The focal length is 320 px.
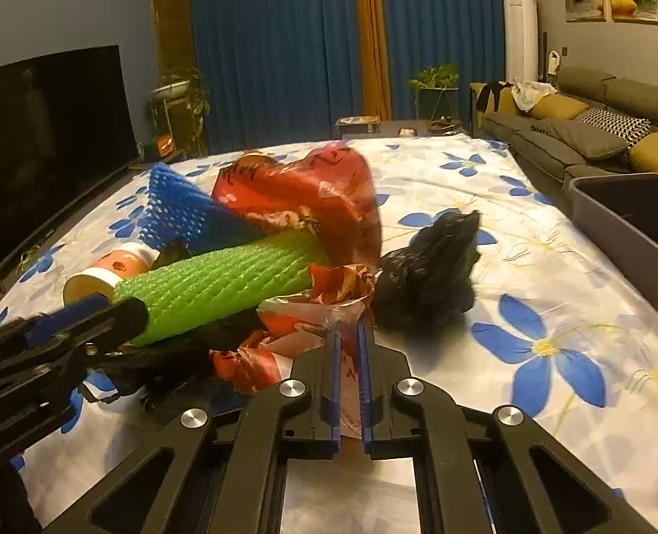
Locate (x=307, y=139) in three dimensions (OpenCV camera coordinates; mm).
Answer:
(-236, -1303, 3124)

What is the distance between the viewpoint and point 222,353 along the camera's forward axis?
0.160m

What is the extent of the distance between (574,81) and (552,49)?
2.427 feet

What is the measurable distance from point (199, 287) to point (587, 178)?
0.416m

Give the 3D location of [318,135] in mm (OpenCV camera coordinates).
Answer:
(-117, -1341, 3087)

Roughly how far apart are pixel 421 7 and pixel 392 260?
3.288m

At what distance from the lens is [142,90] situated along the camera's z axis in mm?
1841

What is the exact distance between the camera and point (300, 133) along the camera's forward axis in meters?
3.084

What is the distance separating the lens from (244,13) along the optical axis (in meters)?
2.361

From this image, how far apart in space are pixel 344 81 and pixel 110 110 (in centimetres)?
216.6

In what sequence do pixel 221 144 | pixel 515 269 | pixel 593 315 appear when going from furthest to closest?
1. pixel 221 144
2. pixel 515 269
3. pixel 593 315

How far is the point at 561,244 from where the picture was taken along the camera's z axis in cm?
25.8

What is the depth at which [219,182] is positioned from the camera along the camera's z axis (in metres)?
0.248

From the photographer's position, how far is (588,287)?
0.668ft

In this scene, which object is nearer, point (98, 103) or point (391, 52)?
point (98, 103)

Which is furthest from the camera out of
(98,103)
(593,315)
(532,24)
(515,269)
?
(532,24)

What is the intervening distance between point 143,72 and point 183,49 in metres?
0.796

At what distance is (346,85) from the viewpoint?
2.781 meters

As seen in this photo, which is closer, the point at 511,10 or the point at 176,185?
the point at 176,185

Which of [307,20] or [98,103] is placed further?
[307,20]

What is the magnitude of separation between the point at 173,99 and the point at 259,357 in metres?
2.417

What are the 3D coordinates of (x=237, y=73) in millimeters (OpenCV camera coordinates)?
(-957, -1929, 2733)

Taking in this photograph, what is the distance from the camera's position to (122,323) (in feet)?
0.445
